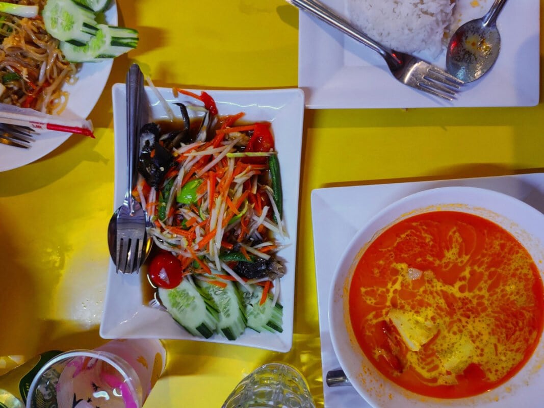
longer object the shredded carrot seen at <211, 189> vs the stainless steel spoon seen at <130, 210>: The stainless steel spoon.
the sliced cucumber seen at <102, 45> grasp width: 1.2in.
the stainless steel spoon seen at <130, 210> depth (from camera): 21.7in.
